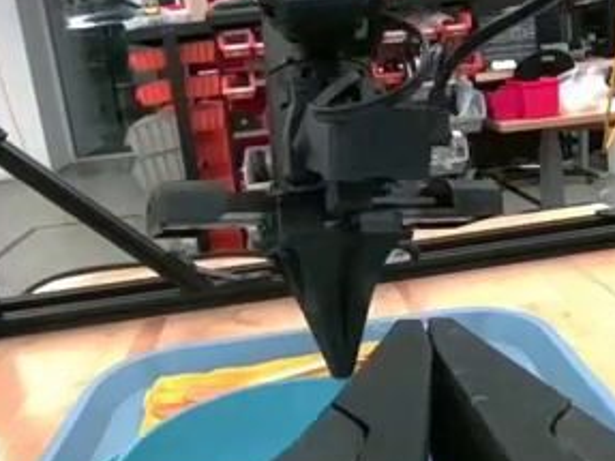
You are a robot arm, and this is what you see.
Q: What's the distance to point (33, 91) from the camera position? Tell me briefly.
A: It's roughly 195.6 inches from the lens.
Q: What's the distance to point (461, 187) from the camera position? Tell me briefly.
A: It's roughly 14.6 inches from the lens.
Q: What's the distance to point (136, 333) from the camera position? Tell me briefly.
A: It's roughly 26.3 inches from the lens.
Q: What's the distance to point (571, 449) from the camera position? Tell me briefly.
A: It's roughly 2.4 inches from the lens.
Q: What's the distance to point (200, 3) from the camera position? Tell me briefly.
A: It's roughly 98.2 inches from the lens.
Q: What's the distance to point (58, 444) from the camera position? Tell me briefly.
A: It's roughly 16.6 inches from the lens.
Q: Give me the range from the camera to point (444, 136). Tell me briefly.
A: About 12.1 inches.
